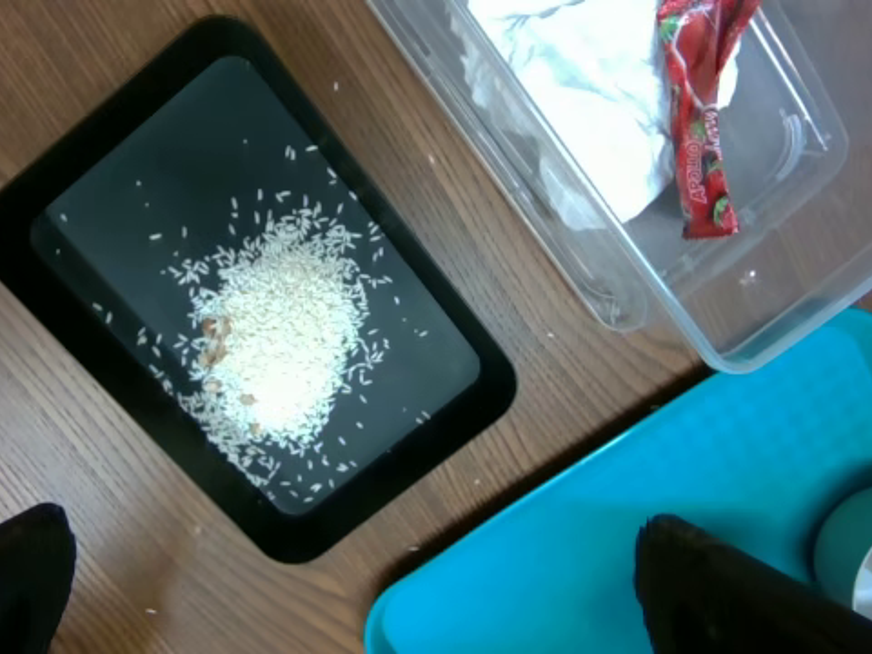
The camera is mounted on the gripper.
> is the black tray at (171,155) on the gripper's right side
no
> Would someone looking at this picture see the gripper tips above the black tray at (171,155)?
no
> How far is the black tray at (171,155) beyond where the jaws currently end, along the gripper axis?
27.9 centimeters
